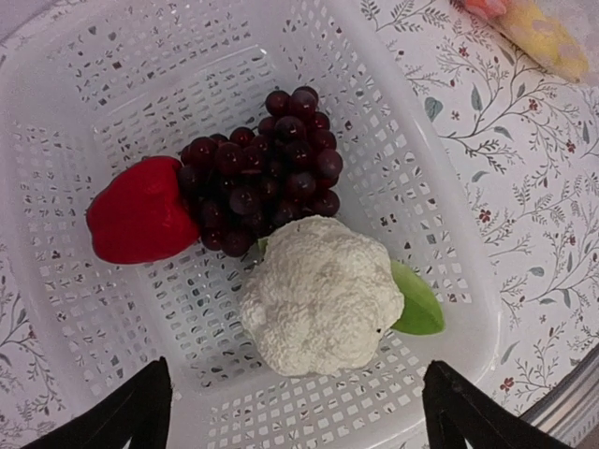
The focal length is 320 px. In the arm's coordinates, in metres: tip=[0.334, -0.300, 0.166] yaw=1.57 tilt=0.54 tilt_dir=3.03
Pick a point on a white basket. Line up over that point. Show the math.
White basket: at (449, 234)
Where the gripper would land: (289, 328)
Offset right in the image ~ 0.092 m
Offset up in the image ~ 0.050 m
Image right, in the arm's axes = (cos(yaw), sin(yaw)) = (cos(1.57), sin(1.57)) = (0.001, 1.000)
Image up, in the arm's axes = (-sin(yaw), cos(yaw)) = (-1.000, 0.001)
Move = offset right * image right + offset up * image up = 0.092 * (0.001, 1.000) + 0.050 * (-1.000, 0.001) = (-0.050, 0.092) m
Target = tip + move = (0.334, -0.300) + (-0.050, 0.092) = (0.284, -0.208) m
Distance to move = sqrt((-0.050)**2 + 0.092**2) = 0.105 m
Lined up before the move (within 0.02 m)? 0.105 >= 0.02, so no
